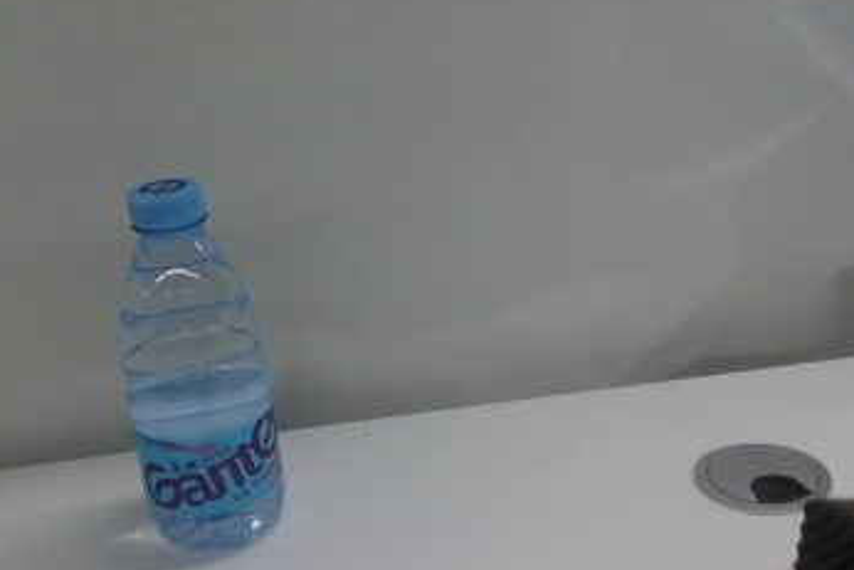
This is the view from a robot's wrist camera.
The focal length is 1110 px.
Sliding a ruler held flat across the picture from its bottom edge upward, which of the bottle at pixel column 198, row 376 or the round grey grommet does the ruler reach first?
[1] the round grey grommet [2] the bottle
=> 1
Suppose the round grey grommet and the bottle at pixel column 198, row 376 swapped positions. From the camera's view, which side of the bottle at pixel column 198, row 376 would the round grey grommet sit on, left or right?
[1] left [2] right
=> 1
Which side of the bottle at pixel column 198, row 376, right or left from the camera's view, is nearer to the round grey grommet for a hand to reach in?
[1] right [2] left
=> 1
